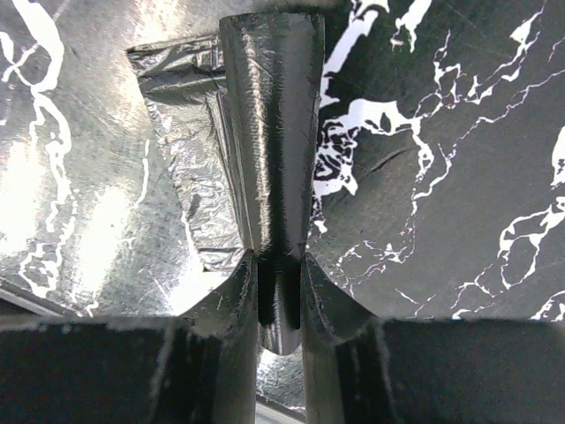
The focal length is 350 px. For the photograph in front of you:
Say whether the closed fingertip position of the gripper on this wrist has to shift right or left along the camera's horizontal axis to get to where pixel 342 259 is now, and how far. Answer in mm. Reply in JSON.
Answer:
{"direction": "right", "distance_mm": 31}

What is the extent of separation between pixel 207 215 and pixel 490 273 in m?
0.144

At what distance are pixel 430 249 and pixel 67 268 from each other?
0.696 ft

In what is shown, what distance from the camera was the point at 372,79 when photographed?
13.2 cm

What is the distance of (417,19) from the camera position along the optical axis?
0.394 ft

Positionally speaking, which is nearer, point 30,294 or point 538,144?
point 538,144

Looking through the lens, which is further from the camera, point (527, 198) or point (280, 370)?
point (280, 370)

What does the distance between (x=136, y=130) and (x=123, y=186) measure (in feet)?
0.109

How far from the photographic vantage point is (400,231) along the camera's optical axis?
0.165 meters

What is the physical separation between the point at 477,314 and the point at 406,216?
0.074 metres

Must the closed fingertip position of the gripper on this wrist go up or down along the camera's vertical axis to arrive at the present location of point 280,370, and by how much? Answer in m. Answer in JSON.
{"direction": "down", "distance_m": 0.086}

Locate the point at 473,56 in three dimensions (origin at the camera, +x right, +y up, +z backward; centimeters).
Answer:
(6.8, 5.7, -12.3)

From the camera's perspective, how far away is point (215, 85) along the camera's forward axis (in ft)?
0.453

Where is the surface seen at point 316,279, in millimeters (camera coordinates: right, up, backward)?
(9, -20, -107)

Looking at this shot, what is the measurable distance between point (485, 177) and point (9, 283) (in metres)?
0.290

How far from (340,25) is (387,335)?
12.2 cm

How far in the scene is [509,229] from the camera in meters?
0.155

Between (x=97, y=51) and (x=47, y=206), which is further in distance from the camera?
(x=47, y=206)

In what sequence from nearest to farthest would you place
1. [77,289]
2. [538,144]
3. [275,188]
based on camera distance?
[275,188]
[538,144]
[77,289]

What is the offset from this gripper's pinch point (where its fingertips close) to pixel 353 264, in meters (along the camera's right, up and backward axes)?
(0.037, -0.006, -0.030)

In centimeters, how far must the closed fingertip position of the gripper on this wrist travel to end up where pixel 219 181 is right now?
4.9

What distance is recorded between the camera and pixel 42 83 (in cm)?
15.3

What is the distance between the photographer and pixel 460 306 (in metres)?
0.182

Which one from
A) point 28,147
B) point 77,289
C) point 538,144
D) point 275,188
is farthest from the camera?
point 77,289

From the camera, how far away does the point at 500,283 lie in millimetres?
171

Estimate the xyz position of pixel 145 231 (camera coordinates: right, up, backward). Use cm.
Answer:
(-7.7, -0.9, -18.8)

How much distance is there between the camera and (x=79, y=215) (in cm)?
19.0
